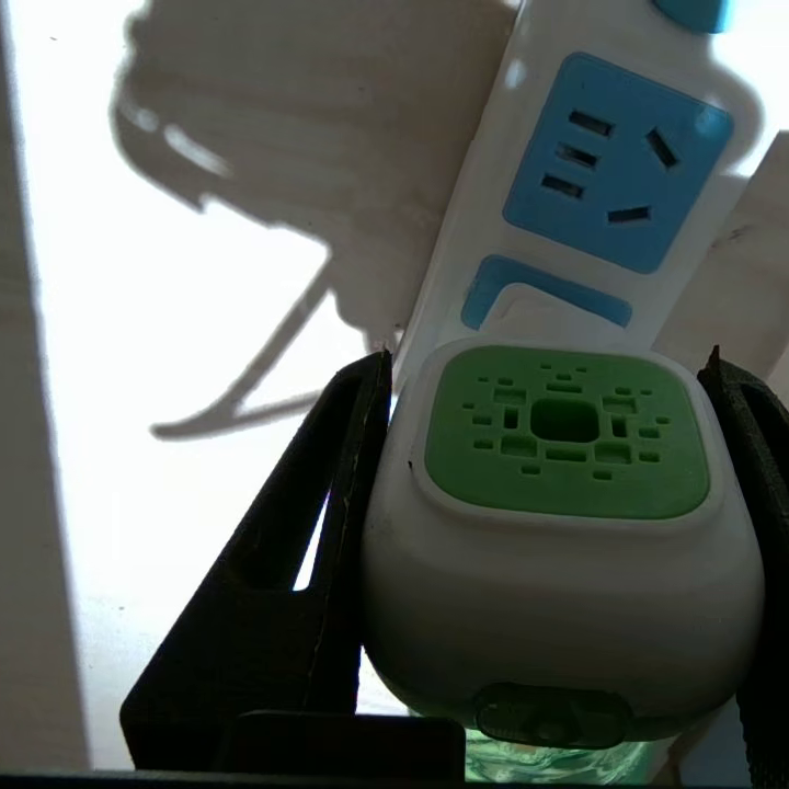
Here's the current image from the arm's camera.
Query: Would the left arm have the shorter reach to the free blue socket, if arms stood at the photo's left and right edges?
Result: No
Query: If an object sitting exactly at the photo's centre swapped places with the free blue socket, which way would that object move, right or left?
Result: Right
